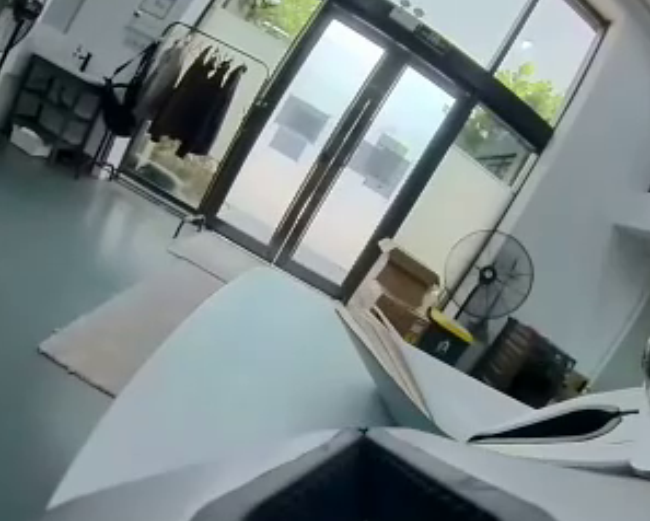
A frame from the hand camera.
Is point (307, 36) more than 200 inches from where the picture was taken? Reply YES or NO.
NO
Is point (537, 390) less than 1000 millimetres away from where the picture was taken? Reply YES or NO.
NO
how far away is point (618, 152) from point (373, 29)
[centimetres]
about 286.2 centimetres
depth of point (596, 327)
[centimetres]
about 311.7 centimetres
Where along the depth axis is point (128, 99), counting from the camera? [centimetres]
about 234.1 centimetres
